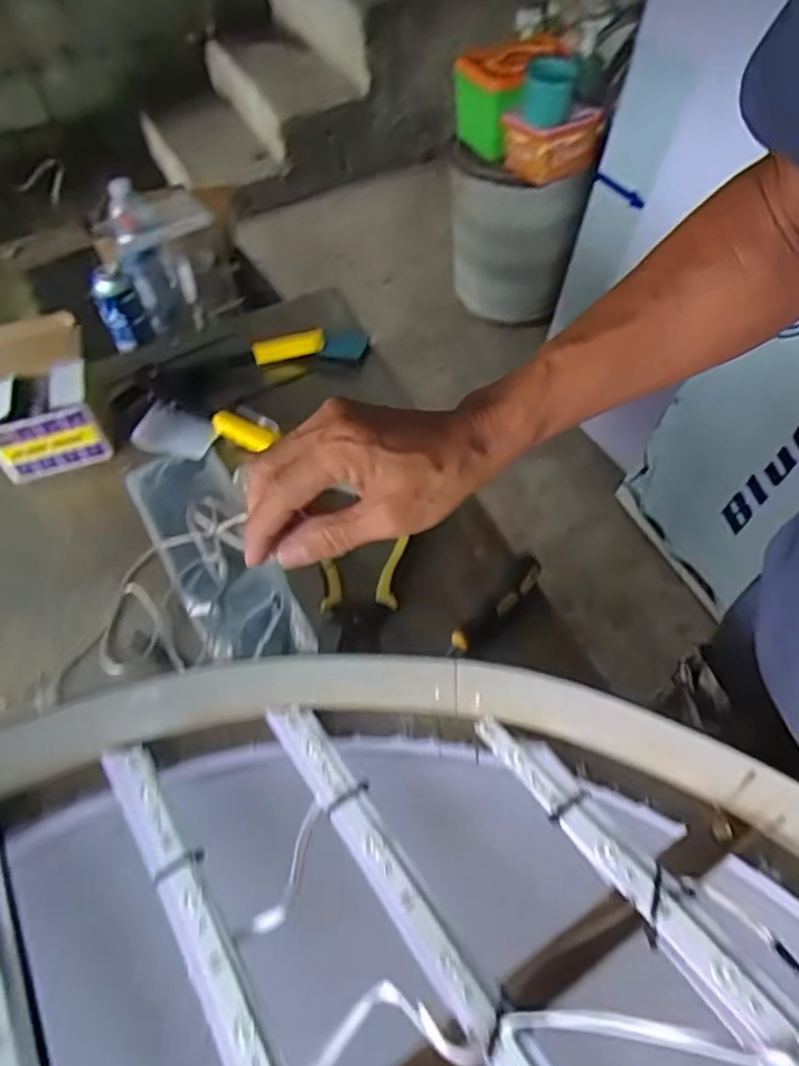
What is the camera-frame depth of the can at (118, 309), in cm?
106.1
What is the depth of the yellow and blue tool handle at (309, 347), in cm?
84.5
